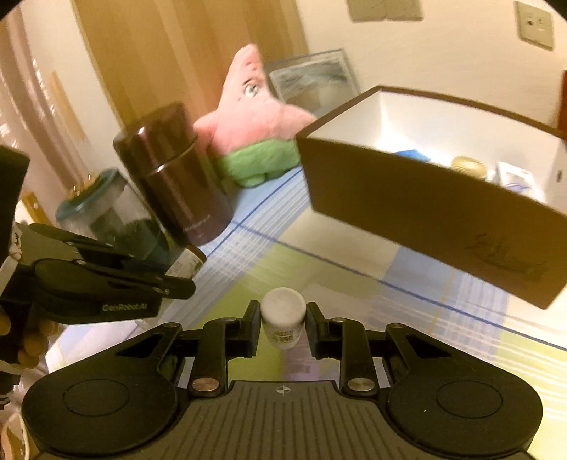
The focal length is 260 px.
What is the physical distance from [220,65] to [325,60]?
24.5cm

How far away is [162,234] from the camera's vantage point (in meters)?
0.334

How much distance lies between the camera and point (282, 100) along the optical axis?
49.2 cm

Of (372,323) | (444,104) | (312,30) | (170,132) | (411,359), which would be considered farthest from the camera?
(312,30)

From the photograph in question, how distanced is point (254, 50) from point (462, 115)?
364 mm

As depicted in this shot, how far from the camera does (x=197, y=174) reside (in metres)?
0.322

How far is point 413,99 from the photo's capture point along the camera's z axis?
35.6 cm

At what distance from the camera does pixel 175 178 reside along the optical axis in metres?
0.300

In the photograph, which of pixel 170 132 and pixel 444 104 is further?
pixel 444 104

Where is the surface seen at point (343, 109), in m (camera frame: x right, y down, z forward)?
(0.089, -0.196, 0.341)

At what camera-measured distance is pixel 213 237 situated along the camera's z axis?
37.9cm

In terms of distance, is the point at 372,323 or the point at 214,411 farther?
the point at 372,323

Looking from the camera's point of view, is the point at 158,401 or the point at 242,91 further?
the point at 242,91

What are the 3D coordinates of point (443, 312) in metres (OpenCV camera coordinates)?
(0.159, 0.067, 0.221)

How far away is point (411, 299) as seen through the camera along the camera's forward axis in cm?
24.3

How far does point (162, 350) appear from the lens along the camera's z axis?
0.069m

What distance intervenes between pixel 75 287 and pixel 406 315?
0.860ft

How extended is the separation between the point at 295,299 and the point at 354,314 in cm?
14.2

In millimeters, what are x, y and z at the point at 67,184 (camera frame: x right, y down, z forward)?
(-908, -257, 827)

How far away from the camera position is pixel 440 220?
0.224 m

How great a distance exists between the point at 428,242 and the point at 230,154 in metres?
0.304

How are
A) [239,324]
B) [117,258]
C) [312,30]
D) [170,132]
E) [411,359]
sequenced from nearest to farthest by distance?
[411,359] < [239,324] < [117,258] < [170,132] < [312,30]

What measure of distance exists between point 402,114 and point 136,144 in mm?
421
